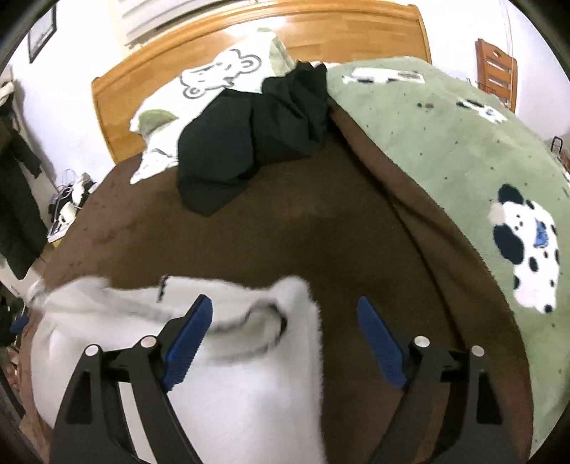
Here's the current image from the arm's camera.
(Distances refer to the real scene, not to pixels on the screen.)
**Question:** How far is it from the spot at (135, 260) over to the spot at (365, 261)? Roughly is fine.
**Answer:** Roughly 36 cm.

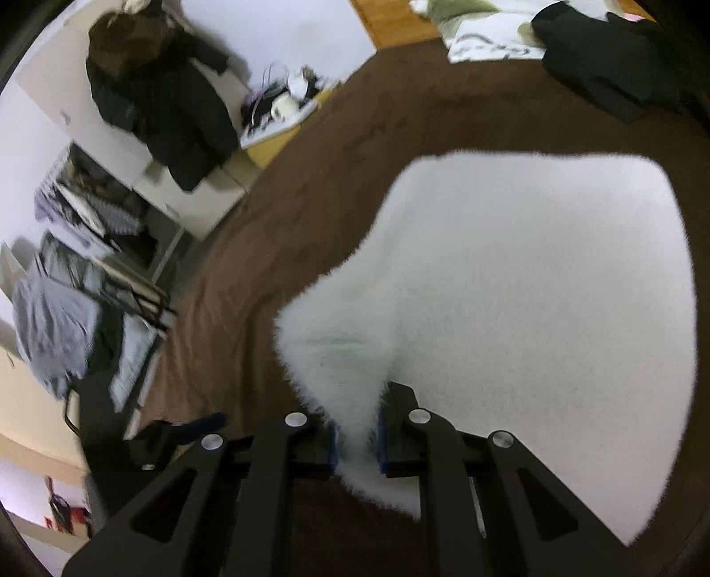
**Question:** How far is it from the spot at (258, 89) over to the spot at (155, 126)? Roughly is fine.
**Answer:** Roughly 64 cm.

